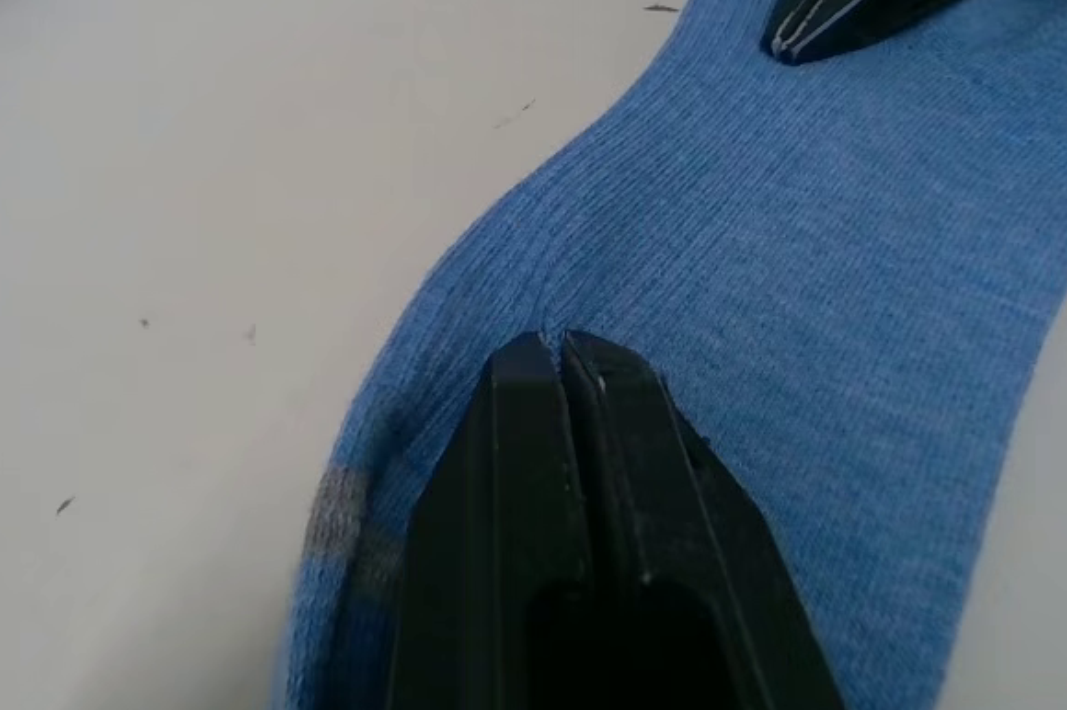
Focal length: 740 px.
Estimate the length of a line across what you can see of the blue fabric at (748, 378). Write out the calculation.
Physical size ≈ 7.7 cm
Opposite edges: (430, 274), (1000, 461)
Size in the image = √((1000 − 430)² + (461 − 274)²) = 600 px
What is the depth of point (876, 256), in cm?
11.0
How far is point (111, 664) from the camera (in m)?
0.08
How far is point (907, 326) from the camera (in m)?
0.10
